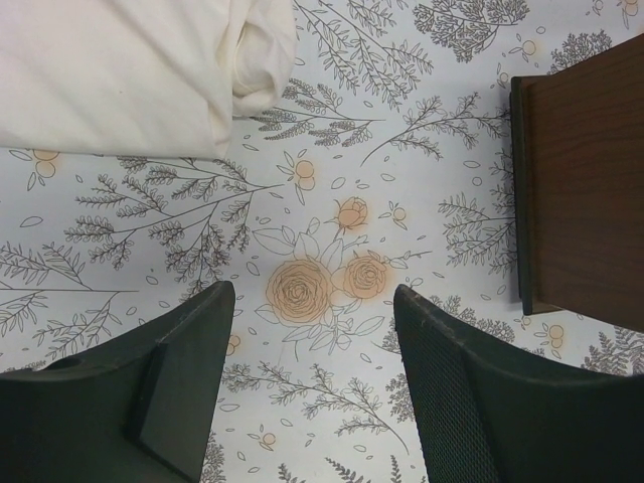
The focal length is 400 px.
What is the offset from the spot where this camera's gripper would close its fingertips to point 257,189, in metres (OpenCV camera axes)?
(-0.031, -0.050, 0.078)

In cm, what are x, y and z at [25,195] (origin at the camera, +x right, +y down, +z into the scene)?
(-15.4, -2.6, 20.8)

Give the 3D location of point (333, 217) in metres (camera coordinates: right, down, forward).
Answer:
(0.012, -0.016, 0.236)

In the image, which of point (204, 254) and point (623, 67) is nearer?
point (623, 67)

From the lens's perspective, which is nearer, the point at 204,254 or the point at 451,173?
the point at 204,254

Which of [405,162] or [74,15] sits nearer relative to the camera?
[74,15]

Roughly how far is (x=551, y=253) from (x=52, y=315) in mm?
285

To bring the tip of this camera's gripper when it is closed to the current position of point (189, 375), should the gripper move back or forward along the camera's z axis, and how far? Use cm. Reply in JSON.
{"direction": "back", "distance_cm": 4.7}

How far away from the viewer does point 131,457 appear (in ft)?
0.235

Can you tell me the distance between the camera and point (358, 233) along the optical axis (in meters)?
0.239

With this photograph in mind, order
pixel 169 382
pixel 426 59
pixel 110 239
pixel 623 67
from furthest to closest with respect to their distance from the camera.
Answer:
pixel 426 59 > pixel 110 239 > pixel 623 67 > pixel 169 382

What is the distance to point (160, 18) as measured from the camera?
7.25 inches

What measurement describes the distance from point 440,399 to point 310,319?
0.489 ft

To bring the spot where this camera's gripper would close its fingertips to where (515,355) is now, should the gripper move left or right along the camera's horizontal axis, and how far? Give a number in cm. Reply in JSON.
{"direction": "right", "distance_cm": 4.3}

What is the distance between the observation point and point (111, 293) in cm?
21.9

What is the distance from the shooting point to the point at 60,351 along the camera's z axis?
21.7 cm

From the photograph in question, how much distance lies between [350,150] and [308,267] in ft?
0.242

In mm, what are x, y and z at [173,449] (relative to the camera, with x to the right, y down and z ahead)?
(-33, 47, 91)

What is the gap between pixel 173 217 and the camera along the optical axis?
0.725 feet

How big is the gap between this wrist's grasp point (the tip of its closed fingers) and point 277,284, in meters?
0.087

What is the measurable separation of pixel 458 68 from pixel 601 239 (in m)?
0.128

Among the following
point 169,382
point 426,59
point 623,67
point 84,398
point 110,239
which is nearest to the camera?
point 84,398

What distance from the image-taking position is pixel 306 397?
0.794 ft

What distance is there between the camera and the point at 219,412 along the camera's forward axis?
23.4 cm

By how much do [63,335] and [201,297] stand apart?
0.141 meters

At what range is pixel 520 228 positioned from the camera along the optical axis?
0.808ft

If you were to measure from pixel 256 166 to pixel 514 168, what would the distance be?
0.161 m
